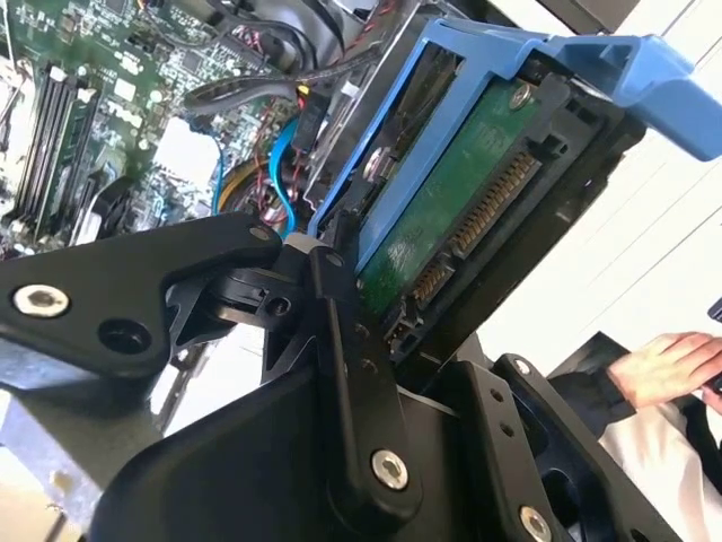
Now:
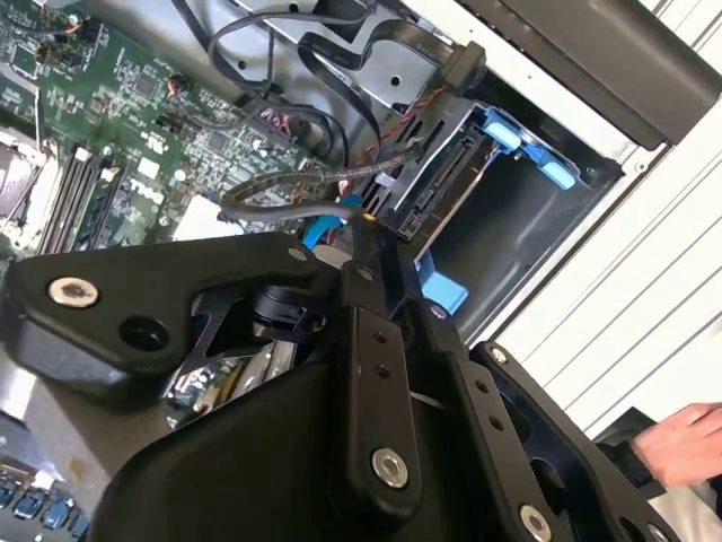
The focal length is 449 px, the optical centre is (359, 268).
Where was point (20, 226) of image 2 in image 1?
[3, 151]
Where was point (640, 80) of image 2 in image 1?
out of view
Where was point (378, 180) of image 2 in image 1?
[344, 90]
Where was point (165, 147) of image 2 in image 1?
[140, 67]
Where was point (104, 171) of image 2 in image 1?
[80, 91]
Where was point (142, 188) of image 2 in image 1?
[120, 110]
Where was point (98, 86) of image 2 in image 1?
[68, 2]
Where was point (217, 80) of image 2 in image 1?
out of view
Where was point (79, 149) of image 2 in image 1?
[53, 68]
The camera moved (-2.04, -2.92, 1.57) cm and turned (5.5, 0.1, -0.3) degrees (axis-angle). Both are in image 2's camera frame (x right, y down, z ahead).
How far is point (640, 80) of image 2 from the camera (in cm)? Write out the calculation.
In image 1: out of view, so can't triangulate
Depth: about 16.8 cm
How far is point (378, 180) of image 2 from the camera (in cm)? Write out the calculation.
In image 1: (344, 90)
Lens distortion: small
Without the rotation = (344, 90) rotated by (-5.5, -0.1, 0.3) degrees = (345, 138)
Parallax in y = 138 - 180 = -42 px
Pixels from centre = 138 - 268 = -130 px
Depth = (focal length * move down - pixels from centre * move ahead) / parallax = (449 * (-2.92) - (-130) * 1.57) / (-42) = (-1311.08 - (-204.1)) / (-42) = -1106.98 / (-42) = 26.4 cm
